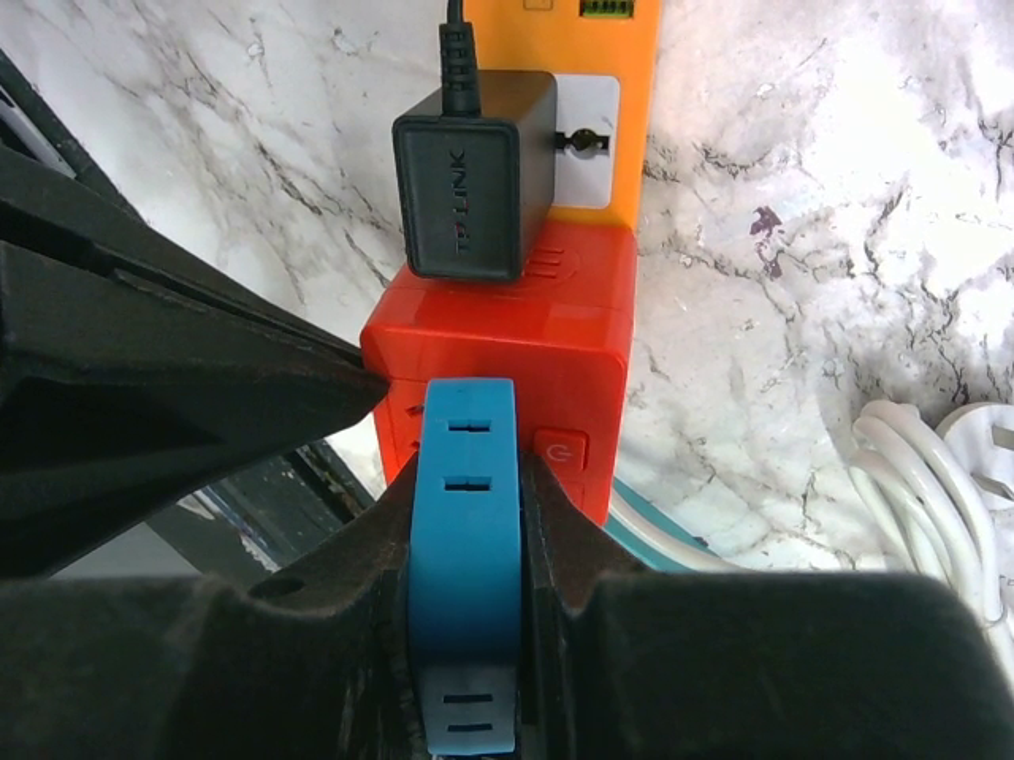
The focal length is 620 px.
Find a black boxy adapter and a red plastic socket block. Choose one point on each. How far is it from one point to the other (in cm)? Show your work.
Black boxy adapter: at (477, 146), depth: about 11.9 cm
Red plastic socket block: at (550, 331), depth: about 12.9 cm
Gap across the image: about 3.8 cm
Depth gap = 12.9 - 11.9 = 1.0 cm
Distance = sqrt(gap across the image^2 + depth gap^2) = sqrt(3.8^2 + 1.0^2) = 3.9 cm
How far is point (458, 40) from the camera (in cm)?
11.3
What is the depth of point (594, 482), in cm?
14.8
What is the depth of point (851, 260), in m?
0.20
